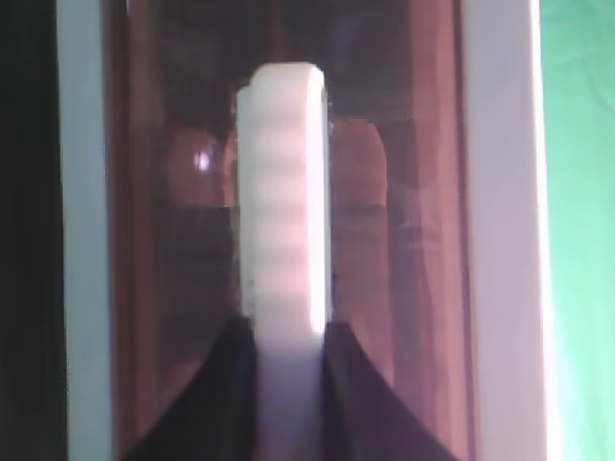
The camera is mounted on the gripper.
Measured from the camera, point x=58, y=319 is 156 millimeters away.
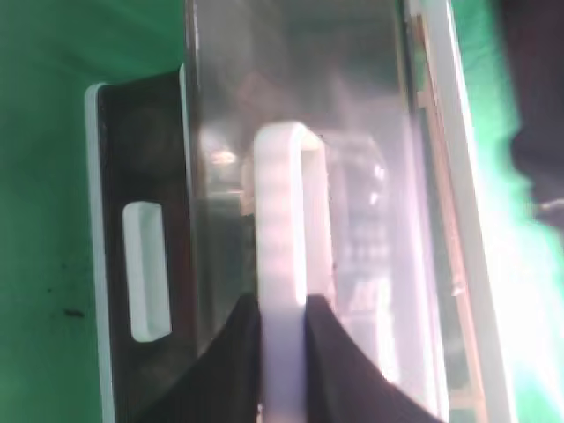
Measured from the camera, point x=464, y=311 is 265 millimeters away.
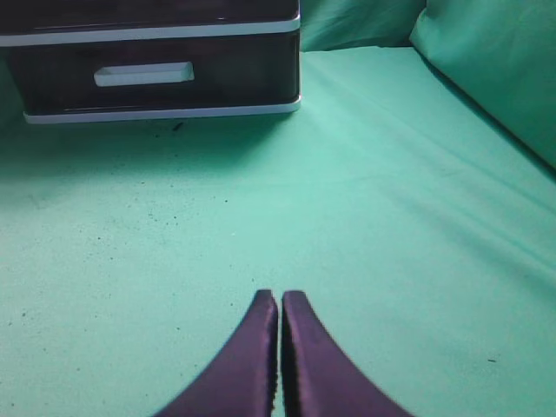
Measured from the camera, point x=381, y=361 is 245 millimeters away.
